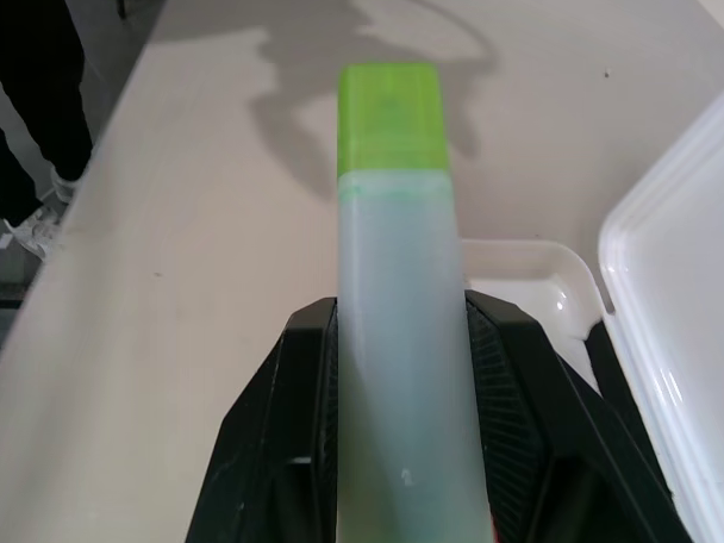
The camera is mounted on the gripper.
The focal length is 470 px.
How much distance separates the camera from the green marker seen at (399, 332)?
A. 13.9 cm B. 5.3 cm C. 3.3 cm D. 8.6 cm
D. 8.6 cm
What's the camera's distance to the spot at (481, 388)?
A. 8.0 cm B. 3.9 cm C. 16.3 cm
A. 8.0 cm
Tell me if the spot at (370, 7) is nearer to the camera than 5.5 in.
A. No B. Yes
A. No
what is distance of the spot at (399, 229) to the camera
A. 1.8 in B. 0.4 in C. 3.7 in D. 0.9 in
C. 3.7 in
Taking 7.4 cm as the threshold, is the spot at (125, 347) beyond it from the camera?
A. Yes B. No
A. Yes
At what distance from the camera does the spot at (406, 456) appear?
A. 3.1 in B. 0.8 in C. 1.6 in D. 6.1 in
A. 3.1 in
